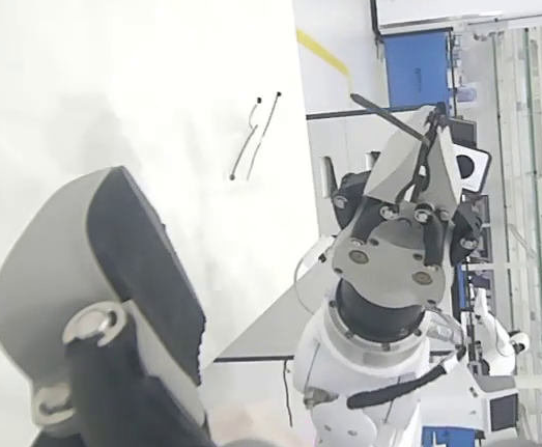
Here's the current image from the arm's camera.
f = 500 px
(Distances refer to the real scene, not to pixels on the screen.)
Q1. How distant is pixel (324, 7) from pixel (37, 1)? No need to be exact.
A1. Roughly 108 in in a straight line.

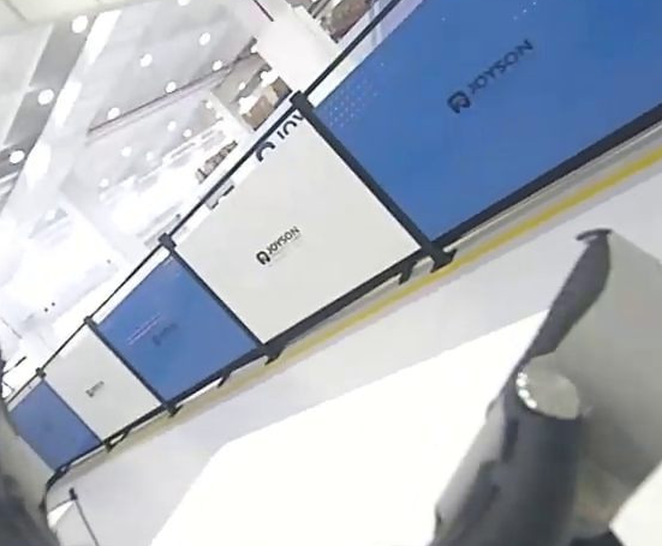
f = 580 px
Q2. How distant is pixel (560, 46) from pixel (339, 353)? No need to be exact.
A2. Roughly 64 in in a straight line.

